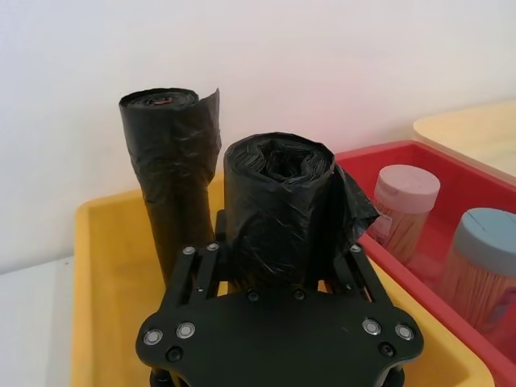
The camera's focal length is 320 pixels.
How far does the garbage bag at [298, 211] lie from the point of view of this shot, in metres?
Its depth is about 0.117 m.
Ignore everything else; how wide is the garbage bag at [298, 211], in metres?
Somewhere near 0.059 m.
